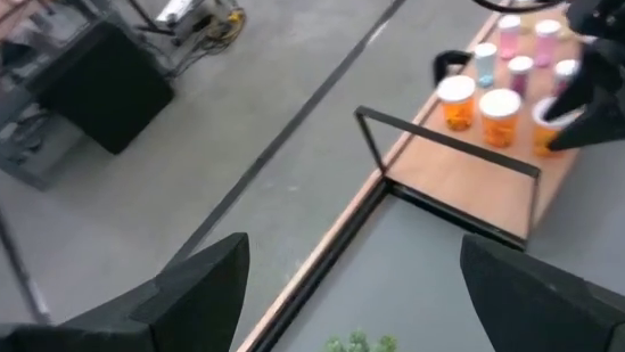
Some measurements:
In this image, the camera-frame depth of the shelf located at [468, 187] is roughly 0.46 m.
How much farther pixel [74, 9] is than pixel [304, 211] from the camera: 0.80 m.
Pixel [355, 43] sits 2.23 m from the camera.
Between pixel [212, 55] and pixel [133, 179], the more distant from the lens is pixel [212, 55].
